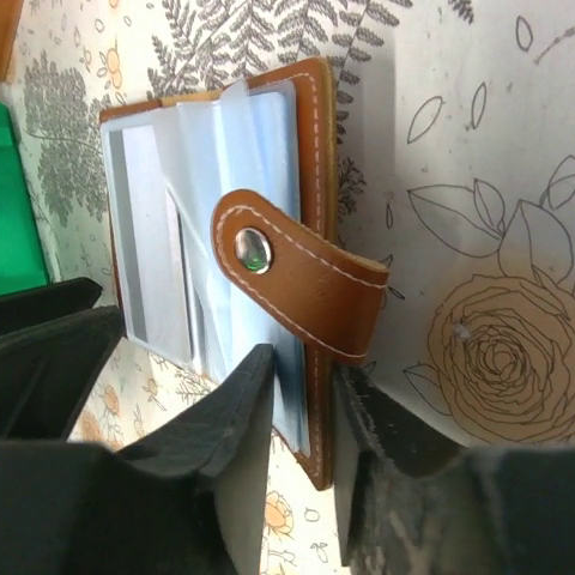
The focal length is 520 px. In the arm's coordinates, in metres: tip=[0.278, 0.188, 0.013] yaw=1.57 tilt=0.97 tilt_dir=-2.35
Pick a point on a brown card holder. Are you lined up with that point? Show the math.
Brown card holder: at (319, 290)
Where the gripper would land, going straight down: (325, 348)
Offset right in the image ≈ 0.028 m
Offset up in the image ≈ 0.028 m
Image right, in the arm's axes = (cos(yaw), sin(yaw)) = (cos(1.57), sin(1.57)) = (0.001, 1.000)
Image up, in the arm's axes = (-sin(yaw), cos(yaw)) = (-1.000, 0.001)
Move = offset right × image right + offset up × image up = 0.028 × (0.001, 1.000) + 0.028 × (-1.000, 0.001) = (-0.028, 0.028) m
Goal = tip + move = (0.278, 0.188) + (-0.028, 0.028) = (0.250, 0.216) m
Length of the move = √((-0.028)² + 0.028²) = 0.040 m
Lined up (within 0.02 m)? 0.040 ≥ 0.02, so no
